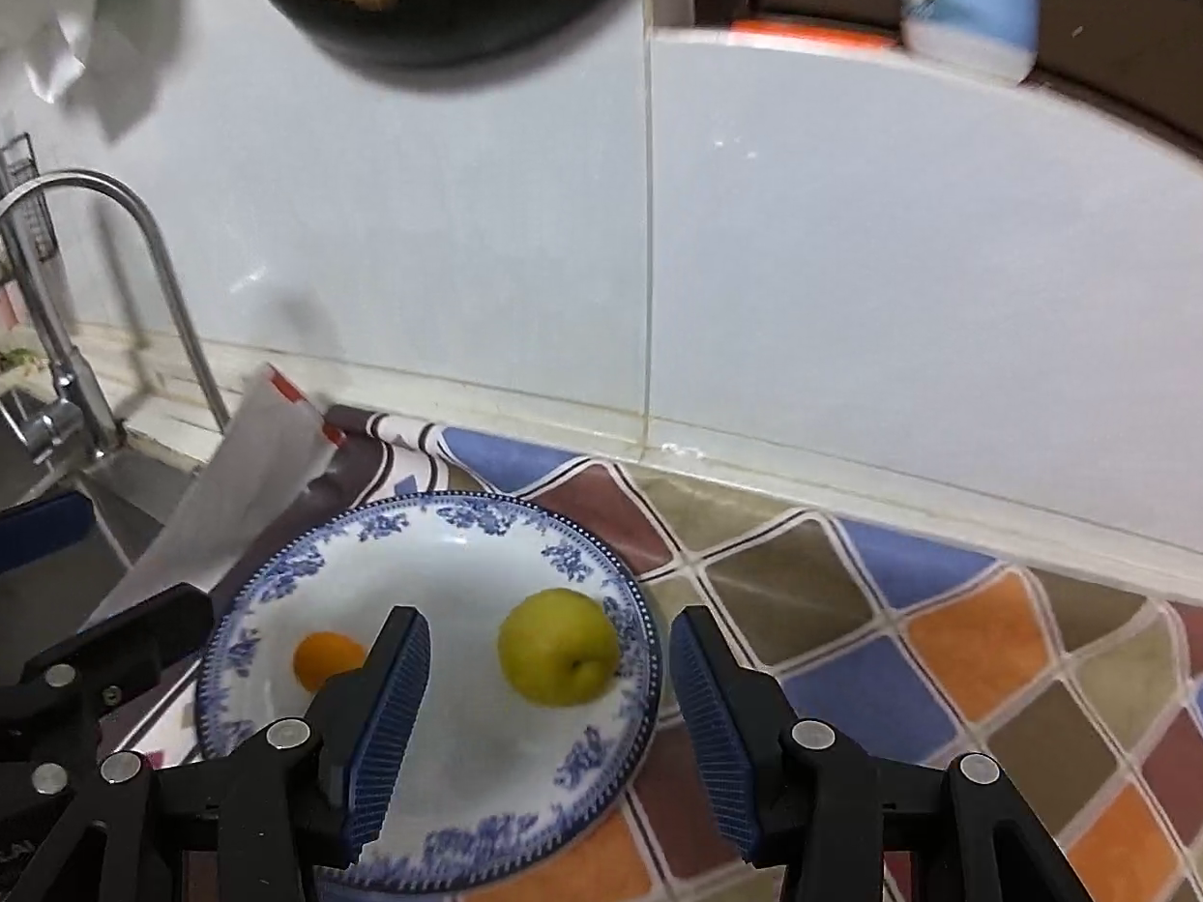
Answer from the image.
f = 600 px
[request] How far away from the viewer does the blue-and-white plate sit, in inches? Digits only.
[reply] 7.3
[request] What's the actual width across the yellow-green fruit, in inches? Digits only.
[reply] 1.9
[request] Does the white sheet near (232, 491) or the small orange sit farther from the camera?
[reply] white sheet
